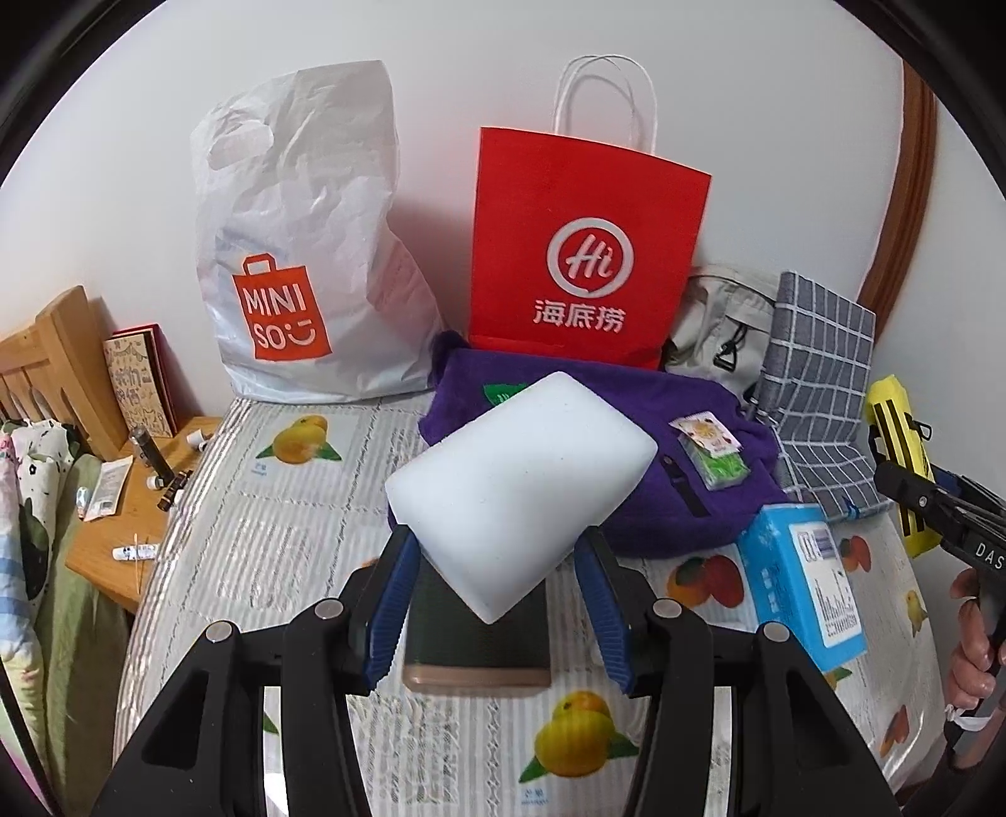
- If claim one is that the red paper bag at [585, 230] is narrower than the white sponge block at [497, 503] and claim two is that the red paper bag at [585, 230] is wider than the white sponge block at [497, 503], which is mistaken, claim one or claim two?
- claim one
- A bar sliding in from the left side of the image would reach which one last, the blue tissue pack or the white sponge block at [497, 503]?
- the blue tissue pack
- Pulled directly away from the camera, would the blue tissue pack lead the way ahead of the white sponge block at [497, 503]?
- yes
- Between saying the purple cloth at [654, 523] is on the photo's right and saying it is on the photo's left, which is the mistake, the second or the first?
- the second
- Someone ordered these by distance from the lens, farthest first: the blue tissue pack, then the white sponge block at [497, 503]. Is that correct or wrong?
- correct
- If the blue tissue pack and the white sponge block at [497, 503] swapped places, which way would the blue tissue pack have to move across the image, left or right?
- left
